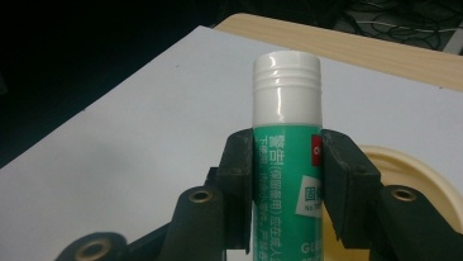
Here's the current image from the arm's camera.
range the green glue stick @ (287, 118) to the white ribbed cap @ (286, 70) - 0.6 in
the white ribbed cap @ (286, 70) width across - 0.8 in
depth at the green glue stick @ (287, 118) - 3.1 in
